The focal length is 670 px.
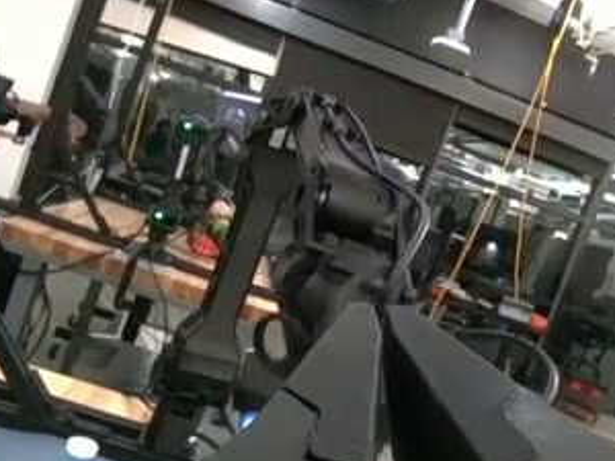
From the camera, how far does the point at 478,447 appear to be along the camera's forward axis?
63 millimetres

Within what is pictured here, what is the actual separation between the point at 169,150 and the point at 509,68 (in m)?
0.73

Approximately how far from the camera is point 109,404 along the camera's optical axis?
1.839ft

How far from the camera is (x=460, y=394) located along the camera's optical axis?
0.07 meters

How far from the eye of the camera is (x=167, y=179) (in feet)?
4.32

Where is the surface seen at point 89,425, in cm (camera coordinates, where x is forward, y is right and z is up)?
(52.6, -17.3, -15.5)

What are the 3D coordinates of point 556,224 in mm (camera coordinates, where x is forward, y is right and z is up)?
(1478, 560, 13)

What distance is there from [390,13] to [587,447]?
1.39 metres

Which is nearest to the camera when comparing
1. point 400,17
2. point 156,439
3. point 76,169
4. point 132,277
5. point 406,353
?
point 406,353

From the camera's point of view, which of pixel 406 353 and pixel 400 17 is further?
pixel 400 17

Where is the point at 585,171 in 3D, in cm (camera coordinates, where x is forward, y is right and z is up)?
(145.1, 61.4, 13.1)

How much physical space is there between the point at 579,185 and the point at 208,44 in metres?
0.86

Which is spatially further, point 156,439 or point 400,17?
point 400,17

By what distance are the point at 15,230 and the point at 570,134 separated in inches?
43.56

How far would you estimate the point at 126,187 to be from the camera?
1208 millimetres

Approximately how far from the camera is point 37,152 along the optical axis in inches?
42.01

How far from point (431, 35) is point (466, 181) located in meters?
0.32

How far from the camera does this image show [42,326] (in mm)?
1012

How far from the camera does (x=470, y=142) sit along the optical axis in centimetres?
143.3

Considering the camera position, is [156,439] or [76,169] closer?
[156,439]

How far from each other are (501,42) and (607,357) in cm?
75.8

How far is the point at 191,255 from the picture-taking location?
1038 mm

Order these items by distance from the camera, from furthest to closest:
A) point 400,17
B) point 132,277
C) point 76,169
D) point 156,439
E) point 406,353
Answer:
point 400,17 > point 76,169 > point 132,277 > point 156,439 > point 406,353
